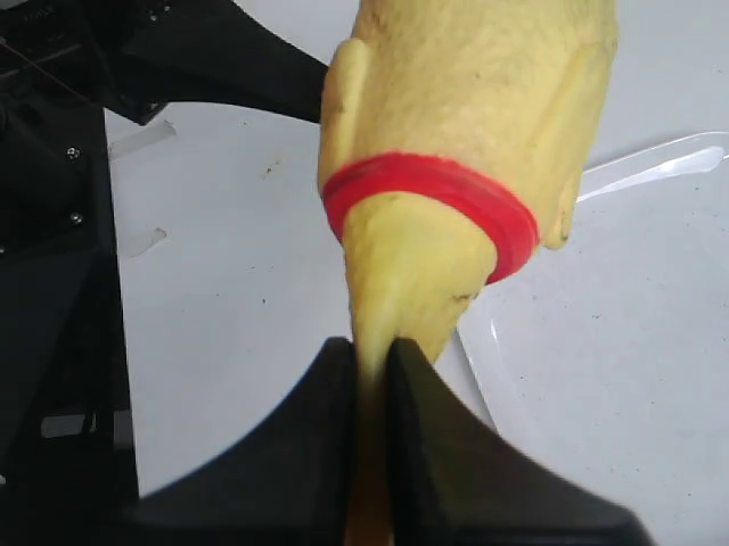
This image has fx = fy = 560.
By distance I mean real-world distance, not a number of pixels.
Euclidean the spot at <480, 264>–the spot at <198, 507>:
9.0 centimetres
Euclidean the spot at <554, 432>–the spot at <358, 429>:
30.3 centimetres
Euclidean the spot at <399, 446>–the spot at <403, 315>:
4.8 centimetres
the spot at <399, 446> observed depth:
7.3 centimetres
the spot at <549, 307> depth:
37.8 centimetres
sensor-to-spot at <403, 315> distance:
12.0 centimetres
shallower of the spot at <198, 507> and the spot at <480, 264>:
the spot at <198, 507>
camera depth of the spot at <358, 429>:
7.8 centimetres
